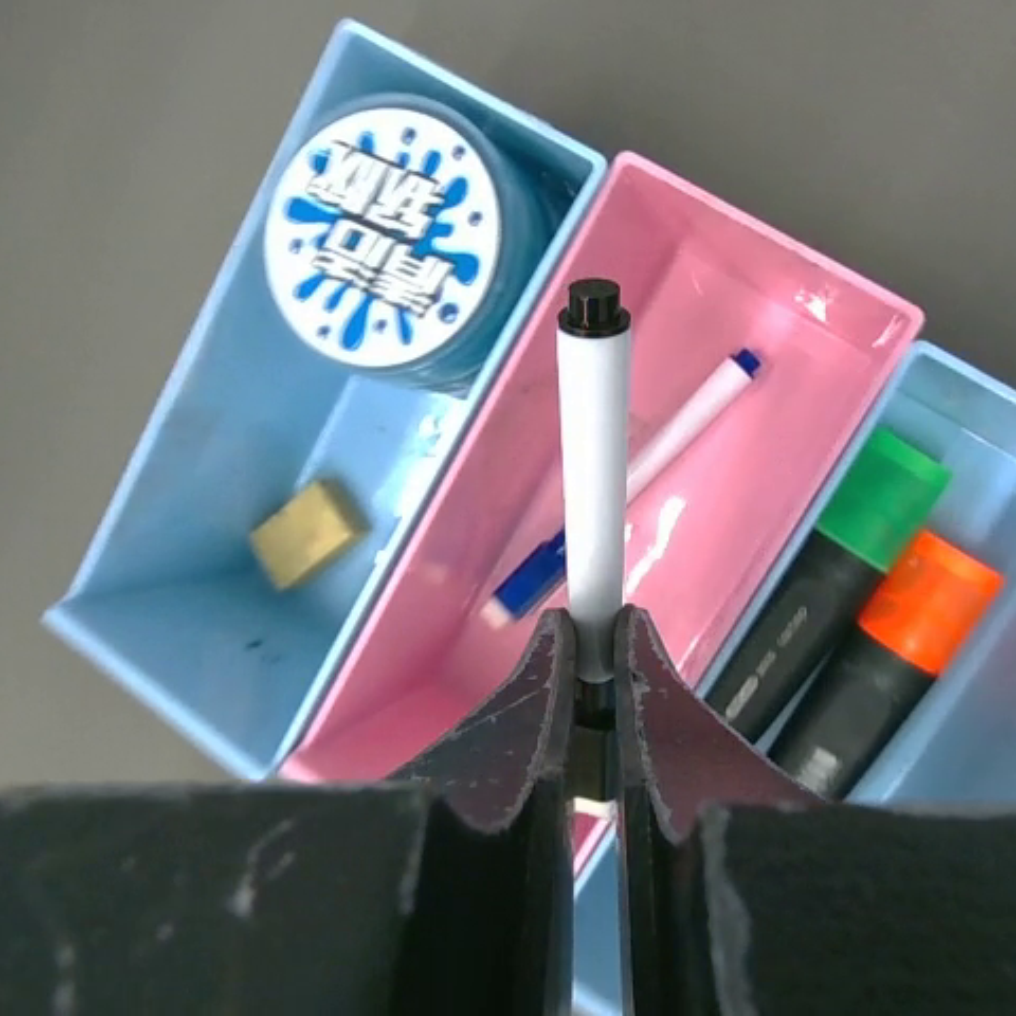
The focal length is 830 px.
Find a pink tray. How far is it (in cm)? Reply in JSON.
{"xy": [714, 280], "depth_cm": 24.3}
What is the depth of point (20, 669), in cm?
30.4
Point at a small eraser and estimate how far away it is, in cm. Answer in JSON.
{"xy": [318, 523], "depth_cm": 26.1}
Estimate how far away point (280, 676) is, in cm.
23.6
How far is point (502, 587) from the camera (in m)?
0.251
